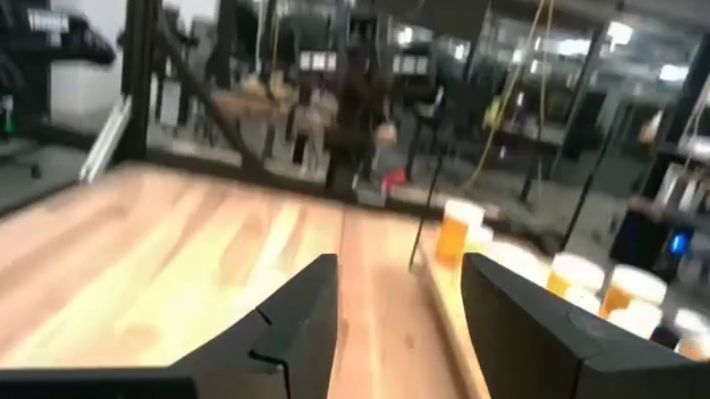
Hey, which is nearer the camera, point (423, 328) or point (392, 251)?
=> Point (423, 328).
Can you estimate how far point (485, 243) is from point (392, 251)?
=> Around 5.6 in.
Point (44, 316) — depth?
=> Around 13.2 in.
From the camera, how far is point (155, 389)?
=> Around 1.3 in.
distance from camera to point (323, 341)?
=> Around 3.2 in.
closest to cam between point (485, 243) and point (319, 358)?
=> Point (319, 358).
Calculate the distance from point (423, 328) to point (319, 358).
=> Around 15.0 in.
